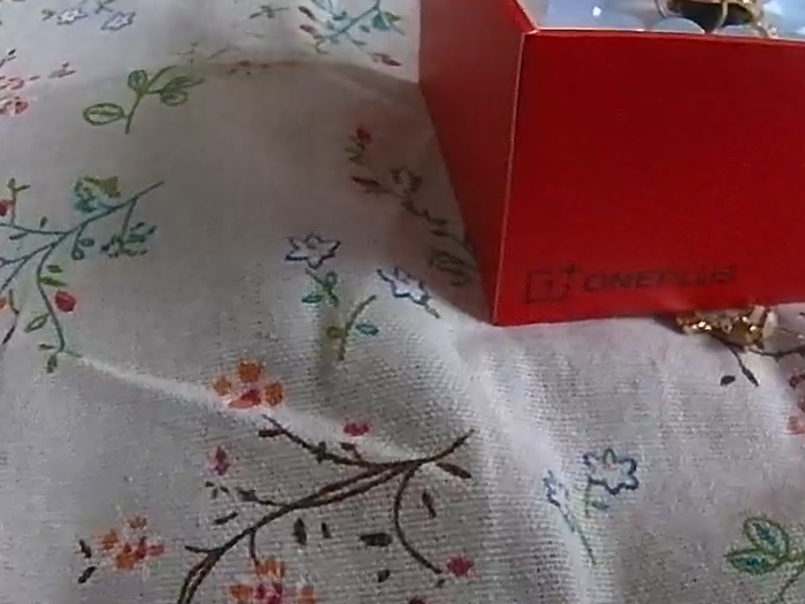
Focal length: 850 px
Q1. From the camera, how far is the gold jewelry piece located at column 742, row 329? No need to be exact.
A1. 15 centimeters

